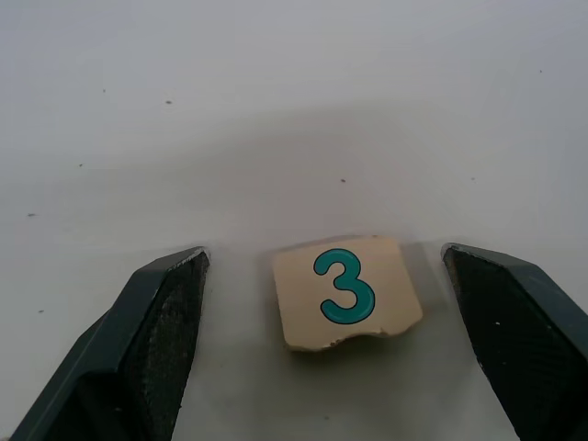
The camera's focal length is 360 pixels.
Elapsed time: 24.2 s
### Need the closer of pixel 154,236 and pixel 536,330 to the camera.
Pixel 536,330

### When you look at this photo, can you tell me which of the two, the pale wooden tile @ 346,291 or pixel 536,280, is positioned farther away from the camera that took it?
The pale wooden tile @ 346,291

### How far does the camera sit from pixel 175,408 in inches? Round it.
3 inches

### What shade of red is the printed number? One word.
Teal

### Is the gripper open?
Yes, it's open.

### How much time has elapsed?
24.2 seconds

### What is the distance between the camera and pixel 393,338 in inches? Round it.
4 inches

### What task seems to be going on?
The gripper seems to be about to pick up a small tile, or has just released it.

